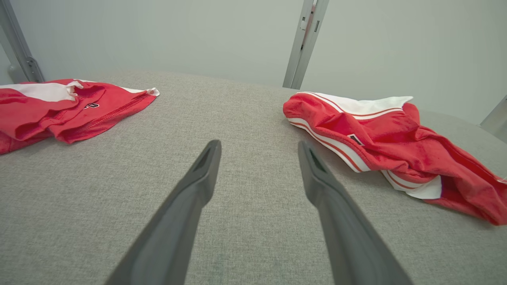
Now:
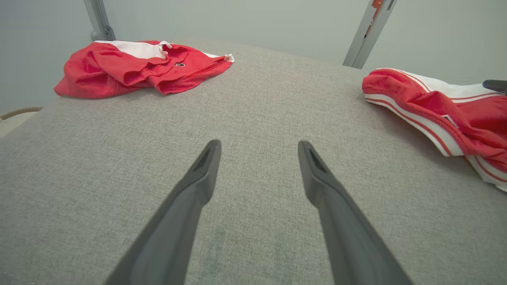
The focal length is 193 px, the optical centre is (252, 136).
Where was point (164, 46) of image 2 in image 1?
[74, 87]
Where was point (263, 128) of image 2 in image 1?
[180, 169]
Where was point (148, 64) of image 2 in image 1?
[49, 112]
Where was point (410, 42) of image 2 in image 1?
[338, 58]
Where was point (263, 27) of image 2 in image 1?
[203, 52]
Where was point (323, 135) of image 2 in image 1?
[243, 167]
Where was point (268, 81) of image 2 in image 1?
[193, 114]
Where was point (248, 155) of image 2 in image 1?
[159, 204]
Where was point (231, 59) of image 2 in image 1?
[156, 93]
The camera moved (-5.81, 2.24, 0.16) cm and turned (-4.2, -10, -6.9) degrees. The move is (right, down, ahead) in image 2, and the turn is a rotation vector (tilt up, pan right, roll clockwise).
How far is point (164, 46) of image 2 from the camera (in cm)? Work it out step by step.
Match in image 1: (74, 87)
Lens distortion: too large to triangulate
Depth: about 30.2 cm
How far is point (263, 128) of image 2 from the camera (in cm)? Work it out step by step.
Match in image 1: (180, 169)
Lens distortion: small
Without the rotation = (180, 169) rotated by (4.2, 10, 6.9) degrees = (214, 147)
Disparity in x = 214 - 263 = -49 px
Pixels from centre = 214 - 252 = -38 px
Depth = (focal length * move right - pixels from centre * move ahead) / disparity = (193 * (-5.81) - (-38) * 0.16) / (-49) = (-1121.33 - (-6.08)) / (-49) = -1115.25 / (-49) = 22.8 cm
